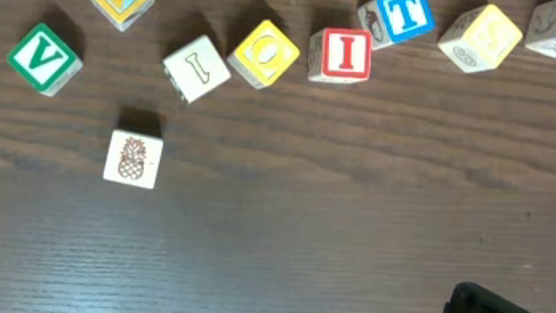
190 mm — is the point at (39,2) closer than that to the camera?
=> no
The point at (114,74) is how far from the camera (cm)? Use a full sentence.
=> The point at (114,74) sits 31.8 cm from the camera.
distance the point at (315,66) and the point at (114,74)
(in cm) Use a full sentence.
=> The distance from the point at (315,66) to the point at (114,74) is 12.7 cm.
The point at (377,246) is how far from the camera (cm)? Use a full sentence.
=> The distance between the lens and the point at (377,246) is 36.7 cm.
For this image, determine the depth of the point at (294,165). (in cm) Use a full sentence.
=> The point at (294,165) appears at a camera distance of 35.0 cm.
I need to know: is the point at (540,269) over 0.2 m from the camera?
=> yes
